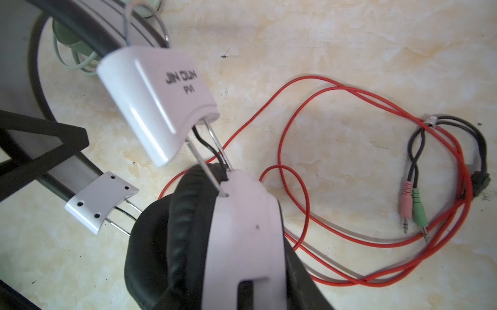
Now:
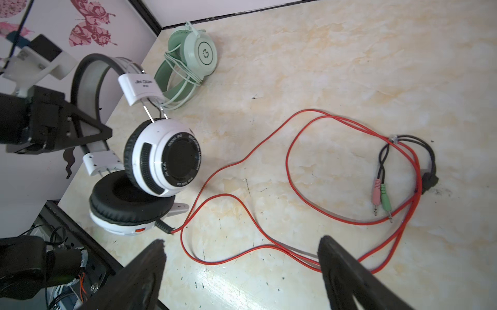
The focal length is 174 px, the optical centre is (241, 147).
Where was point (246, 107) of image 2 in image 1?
[213, 71]
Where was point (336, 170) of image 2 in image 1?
[349, 168]
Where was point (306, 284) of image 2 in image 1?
out of view
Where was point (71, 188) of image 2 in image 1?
out of view
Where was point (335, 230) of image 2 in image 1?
[351, 253]
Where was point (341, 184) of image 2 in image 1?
[357, 188]
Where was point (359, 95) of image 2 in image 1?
[380, 53]
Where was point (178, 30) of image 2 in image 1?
out of view
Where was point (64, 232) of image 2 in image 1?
out of view
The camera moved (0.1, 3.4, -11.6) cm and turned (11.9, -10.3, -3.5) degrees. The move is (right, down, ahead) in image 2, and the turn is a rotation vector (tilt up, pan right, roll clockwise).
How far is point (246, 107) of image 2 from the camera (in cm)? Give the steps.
Match in image 1: (213, 71)
Lens distortion: small, but non-square pixels can throw off triangulation
Depth by eye ≈ 40.2 cm
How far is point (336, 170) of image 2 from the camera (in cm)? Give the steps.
Match in image 1: (349, 168)
Lens distortion: small
Corrected for the turn = (349, 168) rotated by (-11.9, 10.3, 3.5) degrees = (404, 222)
Disparity in x = 404 - 336 = 68 px
Pixels from centre = 404 - 241 = 163 px
Depth = (focal length · move right - pixels from centre · move ahead) / disparity = (174 · 0.1 - 163 · (-11.6)) / 68 = (17.4 - (-1890.8)) / 68 = 1908.2 / 68 = 28.1 cm
